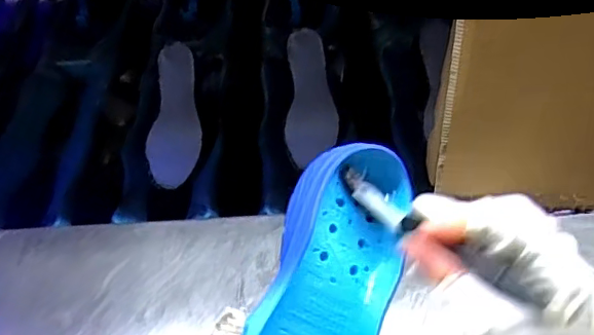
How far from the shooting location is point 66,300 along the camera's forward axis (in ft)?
2.079

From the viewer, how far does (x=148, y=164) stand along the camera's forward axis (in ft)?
2.672

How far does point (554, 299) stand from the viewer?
26.8cm

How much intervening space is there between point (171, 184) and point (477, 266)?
582 millimetres

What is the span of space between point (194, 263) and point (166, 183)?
0.625ft

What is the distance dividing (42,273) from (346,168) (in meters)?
0.443

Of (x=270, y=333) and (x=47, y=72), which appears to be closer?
(x=270, y=333)

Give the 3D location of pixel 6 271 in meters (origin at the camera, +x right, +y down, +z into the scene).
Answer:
(-0.331, 0.119, 0.664)

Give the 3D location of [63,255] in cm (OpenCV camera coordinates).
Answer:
(-27.1, 10.2, 67.7)

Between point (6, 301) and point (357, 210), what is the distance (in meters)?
0.458

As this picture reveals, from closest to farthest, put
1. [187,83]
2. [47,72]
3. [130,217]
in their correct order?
[130,217] → [187,83] → [47,72]

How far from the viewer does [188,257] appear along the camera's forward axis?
0.661 metres

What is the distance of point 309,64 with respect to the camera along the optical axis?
86.3 centimetres

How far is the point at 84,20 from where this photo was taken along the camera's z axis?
42.76 inches

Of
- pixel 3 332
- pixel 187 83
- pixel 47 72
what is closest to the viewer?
pixel 3 332

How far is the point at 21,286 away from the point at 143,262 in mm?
136

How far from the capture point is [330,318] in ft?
1.145

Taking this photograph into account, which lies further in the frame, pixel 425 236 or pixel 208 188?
pixel 208 188

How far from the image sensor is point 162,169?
0.811 m

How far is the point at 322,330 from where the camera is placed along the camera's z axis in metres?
0.345

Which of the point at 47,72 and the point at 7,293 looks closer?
the point at 7,293

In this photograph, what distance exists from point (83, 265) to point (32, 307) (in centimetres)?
6.8

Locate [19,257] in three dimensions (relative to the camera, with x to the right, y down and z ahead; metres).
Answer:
(-0.323, 0.104, 0.676)
